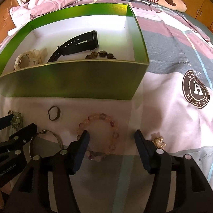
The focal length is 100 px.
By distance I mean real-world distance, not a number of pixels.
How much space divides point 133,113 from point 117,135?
0.111ft

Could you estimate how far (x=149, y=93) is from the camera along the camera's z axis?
0.13 meters

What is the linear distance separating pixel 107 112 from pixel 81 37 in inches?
6.07

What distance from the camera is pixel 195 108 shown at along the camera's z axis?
0.12m

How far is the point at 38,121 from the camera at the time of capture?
0.12m

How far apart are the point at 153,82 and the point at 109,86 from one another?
80mm

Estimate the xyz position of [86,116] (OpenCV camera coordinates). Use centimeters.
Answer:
(-2.5, 1.3, 12.7)

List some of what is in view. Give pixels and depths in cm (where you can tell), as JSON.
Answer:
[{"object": "patterned bedspread", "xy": [187, 57]}, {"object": "green box", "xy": [74, 81], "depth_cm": 9.5}, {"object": "pink bead bracelet", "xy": [100, 134]}, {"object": "pearl brooch", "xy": [159, 142], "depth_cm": 11.1}]

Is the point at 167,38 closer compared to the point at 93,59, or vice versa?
the point at 93,59

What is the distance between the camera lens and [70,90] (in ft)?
0.37

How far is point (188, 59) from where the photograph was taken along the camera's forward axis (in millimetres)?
146

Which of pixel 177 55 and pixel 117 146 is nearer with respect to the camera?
pixel 117 146

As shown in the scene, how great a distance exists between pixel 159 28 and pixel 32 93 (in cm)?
35.0

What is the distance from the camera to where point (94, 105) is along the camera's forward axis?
0.13 m

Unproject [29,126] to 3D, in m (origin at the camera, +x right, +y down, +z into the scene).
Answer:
(-0.105, 0.026, 0.105)

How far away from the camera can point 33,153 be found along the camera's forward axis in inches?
4.35

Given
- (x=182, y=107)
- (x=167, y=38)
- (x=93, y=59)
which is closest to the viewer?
(x=93, y=59)

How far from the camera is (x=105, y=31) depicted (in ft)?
0.61
